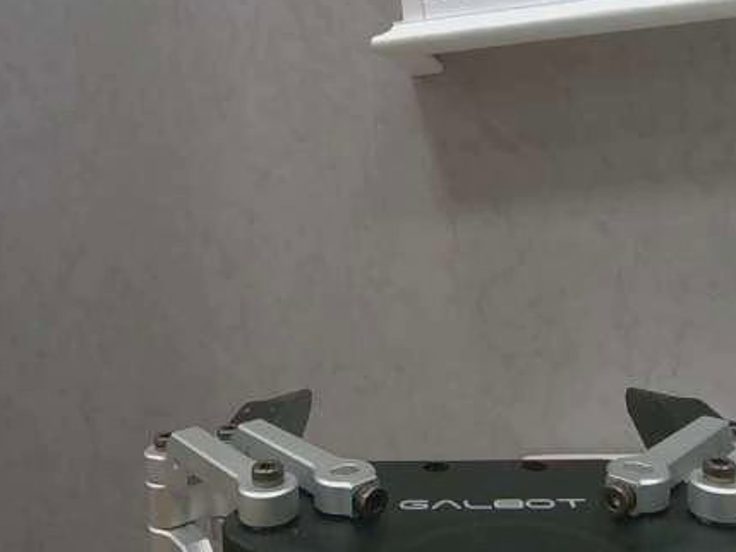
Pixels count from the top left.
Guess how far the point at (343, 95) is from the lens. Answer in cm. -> About 63.9 centimeters.
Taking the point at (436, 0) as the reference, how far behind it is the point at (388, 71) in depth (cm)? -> About 12.2 centimeters.
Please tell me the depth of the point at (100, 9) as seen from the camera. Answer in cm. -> About 70.0 centimeters.
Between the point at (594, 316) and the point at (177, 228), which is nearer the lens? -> The point at (594, 316).
